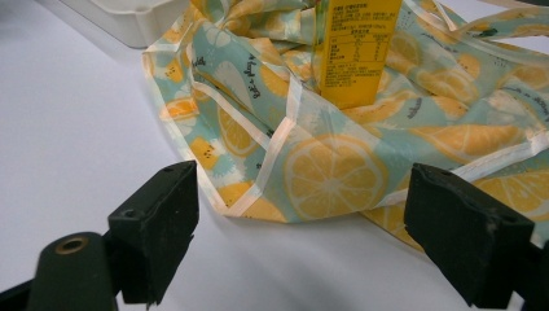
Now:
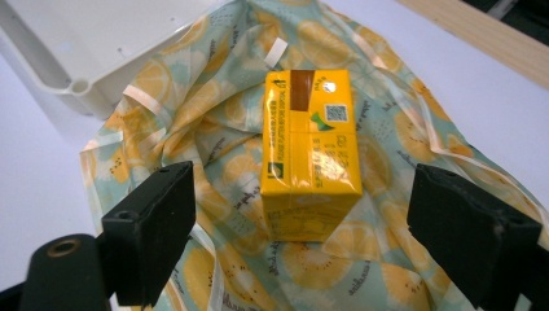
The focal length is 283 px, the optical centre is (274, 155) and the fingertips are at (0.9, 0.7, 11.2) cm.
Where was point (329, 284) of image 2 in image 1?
[387, 116]
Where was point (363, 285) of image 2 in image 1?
[419, 111]
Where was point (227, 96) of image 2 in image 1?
[269, 9]
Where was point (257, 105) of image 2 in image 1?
[293, 19]
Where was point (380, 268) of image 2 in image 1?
[431, 99]
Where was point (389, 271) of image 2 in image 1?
[440, 99]
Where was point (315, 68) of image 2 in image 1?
out of view
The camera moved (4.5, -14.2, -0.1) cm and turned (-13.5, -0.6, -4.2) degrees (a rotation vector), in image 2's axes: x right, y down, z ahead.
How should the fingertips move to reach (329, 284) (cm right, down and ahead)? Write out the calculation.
Match in image 1: (387, 116)
Lens distortion: small
Without the rotation = (387, 116) rotated by (13.5, 0.6, 4.2) degrees = (403, 53)
Disparity in y = 53 - 284 = -231 px
Pixels from centre = 53 - 155 = -102 px
Depth = (focal length * move down - pixels from centre * move ahead) / disparity = (283 * (-14.2) - (-102) * (-0.1)) / (-231) = (-4018.6 - 10.2) / (-231) = -4028.8 / (-231) = 17.4 cm
Right of the camera = (x - centre x) * depth / focal length = (329 - 274) * 17.4 / 283 = 3.4 cm
Down from the camera = (y - centre y) * depth / focal length = (284 - 155) * 17.4 / 283 = 7.9 cm
Offset = (right, down, depth) - fingertips = (3.4, 7.9, 17.4) - (0.9, 0.7, 11.2) = (2.5, 7.2, 6.2) cm
Between the fingers? no
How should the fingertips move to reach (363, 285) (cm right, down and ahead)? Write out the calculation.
Match in image 1: (419, 111)
Lens distortion: small
Without the rotation = (419, 111) rotated by (13.5, 0.6, 4.2) degrees = (438, 50)
Disparity in y = 50 - 285 = -235 px
Pixels from centre = 50 - 155 = -105 px
Depth = (focal length * move down - pixels from centre * move ahead) / disparity = (283 * (-14.2) - (-105) * (-0.1)) / (-235) = (-4018.6 - 10.5) / (-235) = -4029.1 / (-235) = 17.1 cm
Right of the camera = (x - centre x) * depth / focal length = (363 - 274) * 17.1 / 283 = 5.4 cm
Down from the camera = (y - centre y) * depth / focal length = (285 - 155) * 17.1 / 283 = 7.9 cm
Offset = (right, down, depth) - fingertips = (5.4, 7.9, 17.1) - (0.9, 0.7, 11.2) = (4.5, 7.2, 5.9) cm
Between the fingers? no
